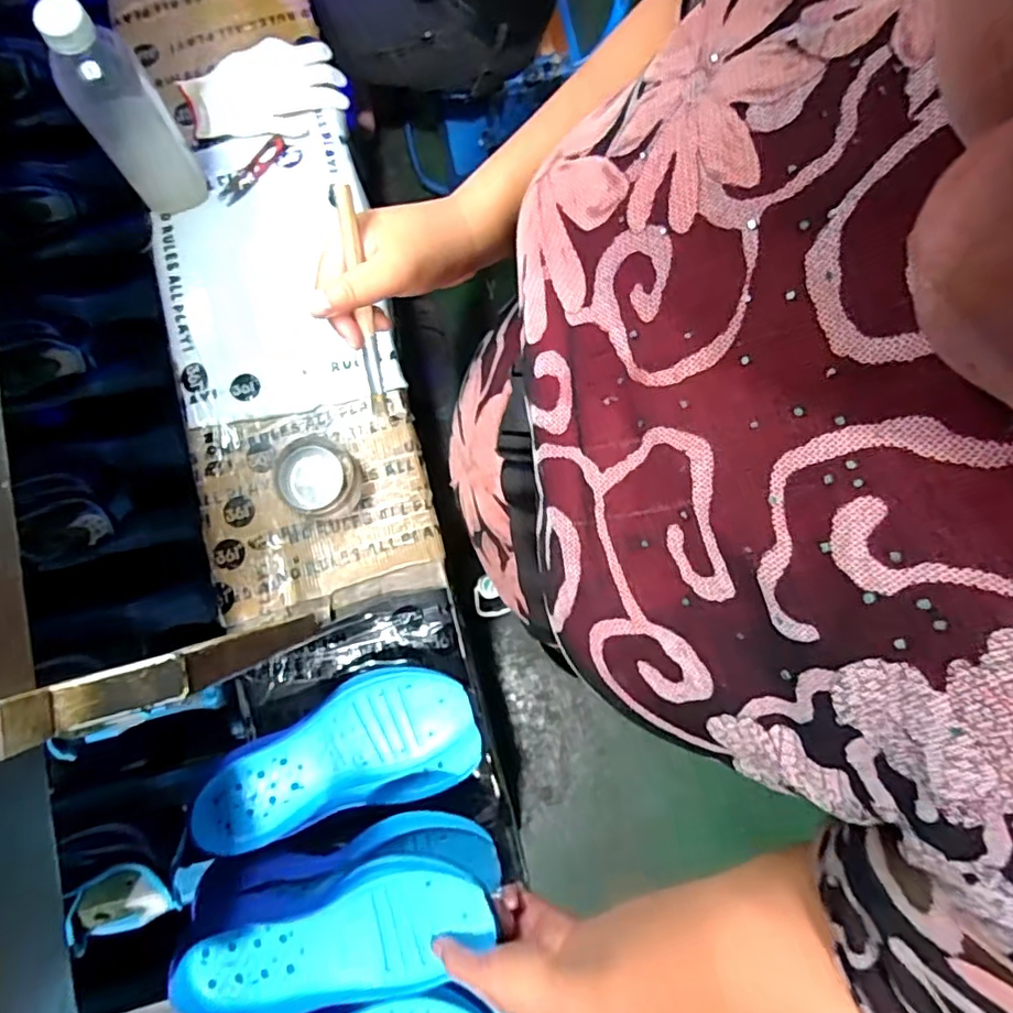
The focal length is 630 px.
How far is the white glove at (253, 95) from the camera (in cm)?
77.6
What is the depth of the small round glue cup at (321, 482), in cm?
66.7
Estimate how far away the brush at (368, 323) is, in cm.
40.6
